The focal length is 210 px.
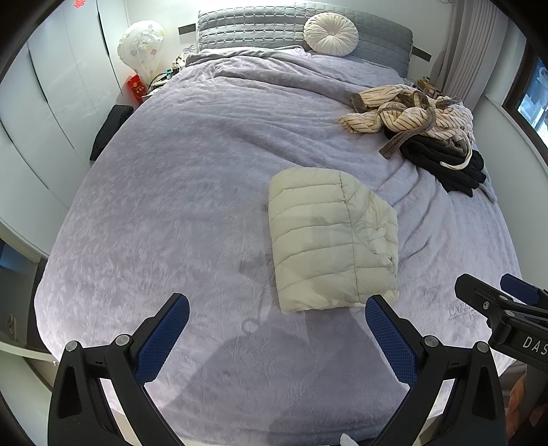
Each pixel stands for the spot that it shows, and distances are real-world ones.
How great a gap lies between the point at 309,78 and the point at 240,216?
0.77m

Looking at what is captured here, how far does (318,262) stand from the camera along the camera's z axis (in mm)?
335

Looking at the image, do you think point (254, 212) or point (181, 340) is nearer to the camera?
point (181, 340)

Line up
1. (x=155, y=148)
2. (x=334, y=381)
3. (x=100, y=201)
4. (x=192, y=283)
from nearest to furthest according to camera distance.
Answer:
(x=334, y=381) → (x=192, y=283) → (x=100, y=201) → (x=155, y=148)

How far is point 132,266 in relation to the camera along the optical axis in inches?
15.17

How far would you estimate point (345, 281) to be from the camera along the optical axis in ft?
1.04

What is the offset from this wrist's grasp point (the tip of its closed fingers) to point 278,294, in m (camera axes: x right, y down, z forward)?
(0.004, 0.072, 0.226)

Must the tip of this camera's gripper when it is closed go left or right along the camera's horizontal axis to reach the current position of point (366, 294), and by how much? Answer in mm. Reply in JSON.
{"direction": "right", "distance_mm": 144}

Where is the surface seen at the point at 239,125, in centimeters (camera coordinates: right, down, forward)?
(-12.0, -34.7, 61.3)

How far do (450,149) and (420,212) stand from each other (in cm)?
33.9

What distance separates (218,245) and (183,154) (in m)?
0.33

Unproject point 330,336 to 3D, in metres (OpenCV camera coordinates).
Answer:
(0.097, 0.187, 0.345)

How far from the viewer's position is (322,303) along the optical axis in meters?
0.32

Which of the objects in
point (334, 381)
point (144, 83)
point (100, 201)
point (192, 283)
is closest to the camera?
point (334, 381)

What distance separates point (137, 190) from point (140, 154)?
0.564 ft

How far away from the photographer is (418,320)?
1.108 ft

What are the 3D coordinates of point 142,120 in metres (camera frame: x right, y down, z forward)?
(-0.560, -0.468, 0.665)

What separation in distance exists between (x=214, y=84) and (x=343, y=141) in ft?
2.38

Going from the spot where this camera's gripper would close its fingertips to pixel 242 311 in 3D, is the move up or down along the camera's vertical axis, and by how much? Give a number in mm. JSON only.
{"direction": "down", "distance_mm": 105}

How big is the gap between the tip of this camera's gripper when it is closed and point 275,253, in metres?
0.25

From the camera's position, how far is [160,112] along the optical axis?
0.70 m

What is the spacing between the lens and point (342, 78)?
2.733ft

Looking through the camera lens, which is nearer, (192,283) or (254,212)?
(192,283)

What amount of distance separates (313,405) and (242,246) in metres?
0.34

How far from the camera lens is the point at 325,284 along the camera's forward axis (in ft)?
1.05

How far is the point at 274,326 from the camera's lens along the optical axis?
1.137 feet
